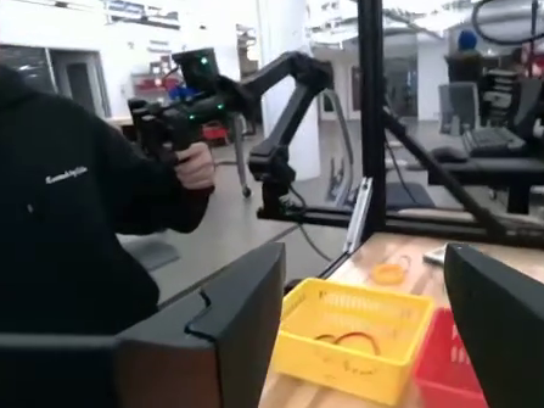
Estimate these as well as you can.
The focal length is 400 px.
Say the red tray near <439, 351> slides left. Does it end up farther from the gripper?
no

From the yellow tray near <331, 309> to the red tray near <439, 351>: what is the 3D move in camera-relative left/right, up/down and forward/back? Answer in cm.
10.2 centimetres to the right, 1.4 centimetres down, 8.4 centimetres back

